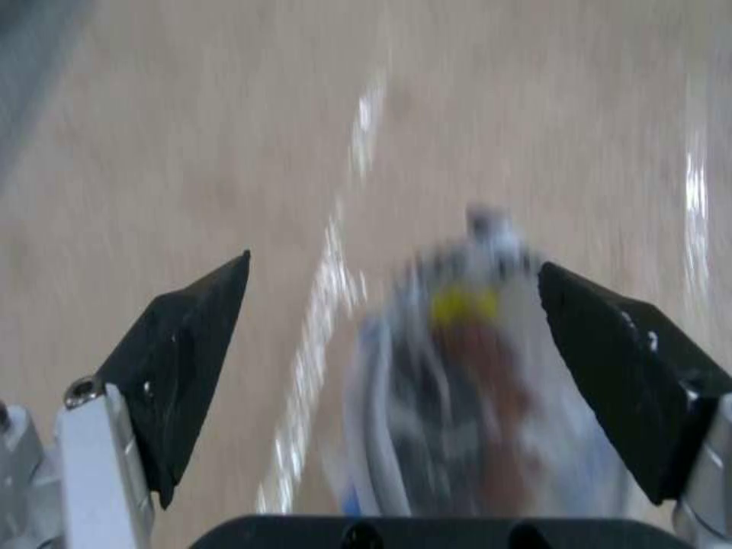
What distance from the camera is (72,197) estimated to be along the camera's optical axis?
59.9 cm

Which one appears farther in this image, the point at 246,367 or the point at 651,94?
the point at 651,94

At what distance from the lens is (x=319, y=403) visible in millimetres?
552

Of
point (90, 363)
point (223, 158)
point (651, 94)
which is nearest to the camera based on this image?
point (90, 363)

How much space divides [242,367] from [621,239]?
2.193 ft

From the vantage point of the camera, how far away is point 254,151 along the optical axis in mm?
642

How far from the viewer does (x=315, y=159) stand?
647mm

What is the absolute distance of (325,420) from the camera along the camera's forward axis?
0.55m

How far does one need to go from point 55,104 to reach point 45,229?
0.18 meters

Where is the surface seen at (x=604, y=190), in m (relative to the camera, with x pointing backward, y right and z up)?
(-0.679, 0.439, 0.113)

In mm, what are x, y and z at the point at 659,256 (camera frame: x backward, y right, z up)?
(-655, 523, 21)

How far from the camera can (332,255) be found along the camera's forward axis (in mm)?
608

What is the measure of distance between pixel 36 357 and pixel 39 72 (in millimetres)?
386

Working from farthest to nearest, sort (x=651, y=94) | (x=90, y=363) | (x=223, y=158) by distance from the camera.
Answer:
(x=651, y=94) > (x=223, y=158) > (x=90, y=363)

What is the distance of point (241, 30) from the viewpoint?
27.49 inches

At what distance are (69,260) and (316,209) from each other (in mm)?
391

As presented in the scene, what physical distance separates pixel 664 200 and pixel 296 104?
2.269 ft

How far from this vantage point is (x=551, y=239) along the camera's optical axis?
0.65 metres

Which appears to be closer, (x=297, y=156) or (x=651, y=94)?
(x=297, y=156)

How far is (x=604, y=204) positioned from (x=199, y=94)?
0.75 m

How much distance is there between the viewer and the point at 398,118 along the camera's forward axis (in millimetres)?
678

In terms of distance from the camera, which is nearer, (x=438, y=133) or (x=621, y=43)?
(x=438, y=133)

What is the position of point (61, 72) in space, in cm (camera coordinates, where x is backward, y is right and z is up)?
(-65.0, -54.1, 26.5)
